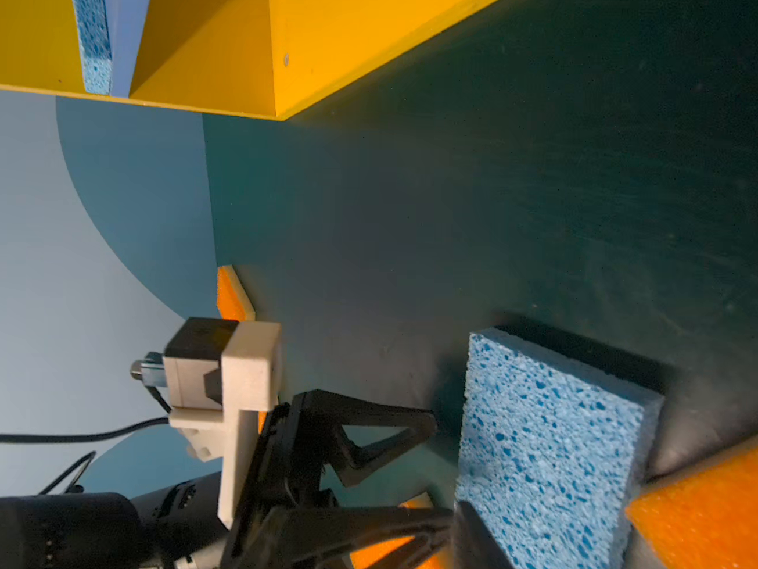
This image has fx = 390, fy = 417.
If the gripper swept sideways toward the blue sponge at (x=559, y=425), which of its sides, right or left, would the gripper reach last, as seen from the camera?
=> Right
Suppose a robot must pull the blue sponge, not push it, so it ends up further off-centre in the image. Which side of the blue sponge should the gripper hold, right or left?
=> Right
